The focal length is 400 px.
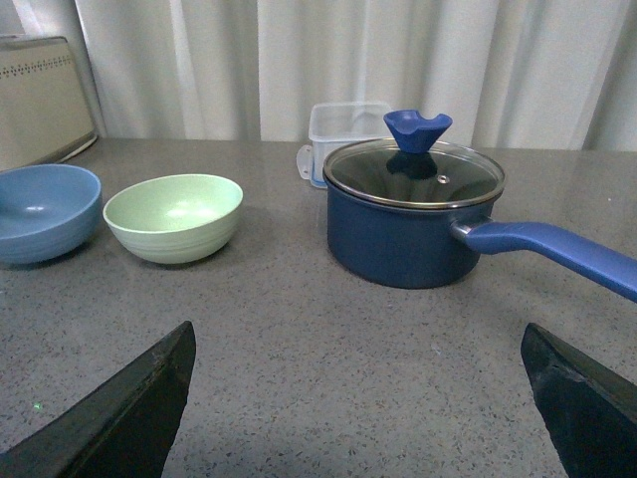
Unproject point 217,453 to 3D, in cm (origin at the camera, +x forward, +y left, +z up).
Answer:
(22.6, 5.8, -12.0)

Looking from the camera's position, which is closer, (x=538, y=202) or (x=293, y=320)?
(x=293, y=320)

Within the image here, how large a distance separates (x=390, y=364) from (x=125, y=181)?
1.593ft

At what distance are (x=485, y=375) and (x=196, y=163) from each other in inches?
21.01

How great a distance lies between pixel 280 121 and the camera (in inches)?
28.43

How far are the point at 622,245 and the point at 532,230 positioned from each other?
0.253 meters

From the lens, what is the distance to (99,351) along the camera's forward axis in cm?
29.4

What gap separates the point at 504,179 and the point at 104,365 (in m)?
0.351

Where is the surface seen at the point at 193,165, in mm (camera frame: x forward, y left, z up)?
(638, 202, 126)

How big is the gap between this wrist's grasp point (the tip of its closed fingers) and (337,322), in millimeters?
222

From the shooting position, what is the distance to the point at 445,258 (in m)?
0.334

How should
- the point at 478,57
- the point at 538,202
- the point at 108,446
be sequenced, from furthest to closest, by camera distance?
the point at 478,57, the point at 538,202, the point at 108,446

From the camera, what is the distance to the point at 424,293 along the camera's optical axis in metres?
0.351

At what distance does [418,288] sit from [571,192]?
350 mm

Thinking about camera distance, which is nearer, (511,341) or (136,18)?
(511,341)

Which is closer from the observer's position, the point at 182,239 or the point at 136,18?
the point at 182,239

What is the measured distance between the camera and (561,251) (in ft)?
0.797

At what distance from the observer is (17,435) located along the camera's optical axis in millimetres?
237

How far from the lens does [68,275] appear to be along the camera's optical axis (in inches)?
14.87

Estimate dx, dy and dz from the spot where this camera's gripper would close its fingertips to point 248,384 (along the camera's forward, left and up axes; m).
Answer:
(0.166, 0.055, -0.072)

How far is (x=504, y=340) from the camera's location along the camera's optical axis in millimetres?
301

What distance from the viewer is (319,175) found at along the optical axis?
0.544m

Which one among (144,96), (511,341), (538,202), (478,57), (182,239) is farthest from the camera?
(144,96)

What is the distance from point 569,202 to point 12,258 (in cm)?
64.1

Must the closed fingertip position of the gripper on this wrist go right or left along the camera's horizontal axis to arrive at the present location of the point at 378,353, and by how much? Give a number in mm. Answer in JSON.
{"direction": "right", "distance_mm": 36}

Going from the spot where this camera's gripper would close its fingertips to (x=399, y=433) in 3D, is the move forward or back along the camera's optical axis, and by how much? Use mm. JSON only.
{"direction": "forward", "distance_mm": 134}

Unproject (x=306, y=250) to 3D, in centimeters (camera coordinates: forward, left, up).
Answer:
(41.2, 1.3, -0.7)
